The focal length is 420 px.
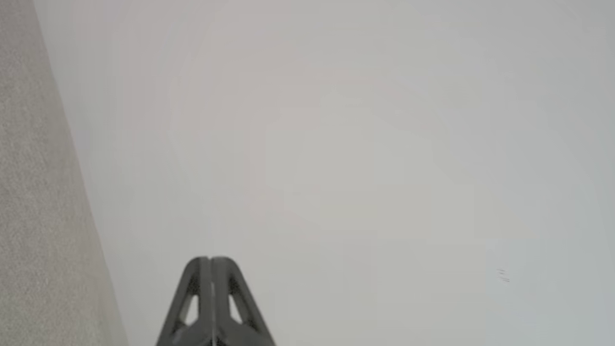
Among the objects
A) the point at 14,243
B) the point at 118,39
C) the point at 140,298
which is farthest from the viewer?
the point at 140,298

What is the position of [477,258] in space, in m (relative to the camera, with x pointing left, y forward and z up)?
(-0.255, 0.702, -0.132)

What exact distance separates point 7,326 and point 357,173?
1.581 ft

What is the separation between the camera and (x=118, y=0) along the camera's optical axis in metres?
0.489

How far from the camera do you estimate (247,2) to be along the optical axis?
1.677 feet

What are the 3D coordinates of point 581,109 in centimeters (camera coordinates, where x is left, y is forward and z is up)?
(-34.3, 61.9, 7.9)

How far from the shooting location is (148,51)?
51.8cm

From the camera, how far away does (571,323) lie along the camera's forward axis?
2.570 feet

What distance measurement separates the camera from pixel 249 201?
2.005 feet

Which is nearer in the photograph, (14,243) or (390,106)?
(14,243)

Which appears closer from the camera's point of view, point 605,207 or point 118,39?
point 118,39

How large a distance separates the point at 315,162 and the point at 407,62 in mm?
167

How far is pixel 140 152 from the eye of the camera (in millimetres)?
563

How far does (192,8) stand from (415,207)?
1.350 feet

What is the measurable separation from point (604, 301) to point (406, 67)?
1.762 ft

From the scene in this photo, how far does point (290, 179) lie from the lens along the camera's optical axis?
60.8cm

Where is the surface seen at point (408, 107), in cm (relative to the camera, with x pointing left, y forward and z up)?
(-12.4, 58.3, 8.4)

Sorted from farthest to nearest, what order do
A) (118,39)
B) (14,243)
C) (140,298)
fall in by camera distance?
(140,298) > (118,39) > (14,243)

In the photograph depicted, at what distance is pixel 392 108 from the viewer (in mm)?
583

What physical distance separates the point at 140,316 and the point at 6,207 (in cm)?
51.6

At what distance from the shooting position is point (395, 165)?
620 mm

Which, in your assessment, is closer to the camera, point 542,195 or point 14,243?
point 14,243

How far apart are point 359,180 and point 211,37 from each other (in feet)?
0.921
